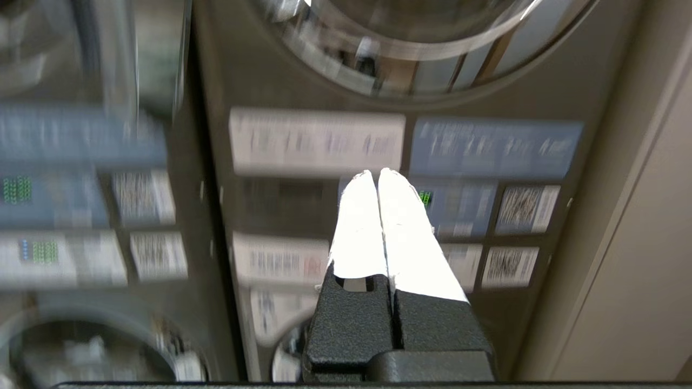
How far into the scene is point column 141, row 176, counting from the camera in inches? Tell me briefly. About 25 in from the camera.
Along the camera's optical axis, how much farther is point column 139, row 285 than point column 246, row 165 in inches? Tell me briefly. By about 5 in.
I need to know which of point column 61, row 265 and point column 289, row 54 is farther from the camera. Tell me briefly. That would be point column 61, row 265.
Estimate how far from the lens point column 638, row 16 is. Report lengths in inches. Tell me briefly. 20 in or so.
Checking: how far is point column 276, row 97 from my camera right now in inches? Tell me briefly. 22 in or so.
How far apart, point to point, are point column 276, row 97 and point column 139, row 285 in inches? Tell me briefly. Somewhere around 20 in.
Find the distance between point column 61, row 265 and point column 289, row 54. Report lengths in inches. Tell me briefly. Looks like 25 in.
